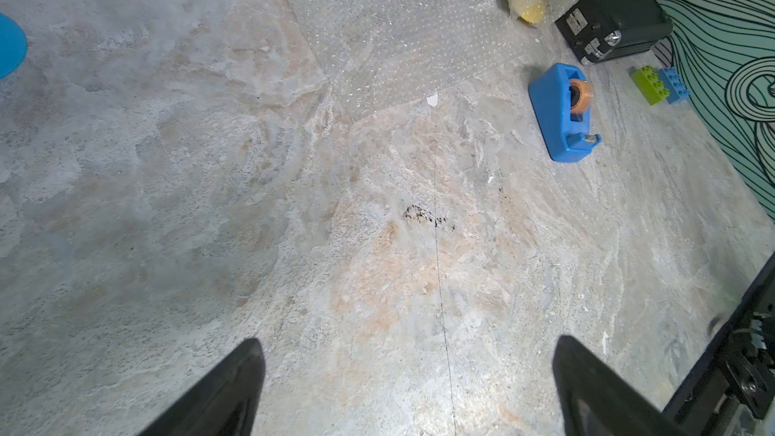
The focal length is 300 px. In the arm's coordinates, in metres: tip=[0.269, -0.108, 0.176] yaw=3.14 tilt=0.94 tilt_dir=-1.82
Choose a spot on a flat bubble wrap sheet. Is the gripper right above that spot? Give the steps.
Flat bubble wrap sheet: pixel (393, 11)
Spot straight below the gripper: (343, 331)
Gap right in the image ≈ 0.033 m
Gap up in the image ≈ 0.353 m
Image right, in the arm's axes = (cos(yaw), sin(yaw)) = (cos(3.14), sin(3.14)) = (-1.000, 0.002)
Image up, in the arm's axes = (-sin(yaw), cos(yaw)) = (-0.002, -1.000)
Move = gap right * image right + gap up * image up = 0.033 * (-1.000, 0.002) + 0.353 * (-0.002, -1.000) = (-0.034, -0.353) m
New position = tip + move = (0.269, -0.108) + (-0.034, -0.353) = (0.235, -0.461) m
Distance to move = sqrt((-0.034)^2 + (-0.353)^2) = 0.355 m
Lined up (within 0.02 m)? 0.355 >= 0.02, so no
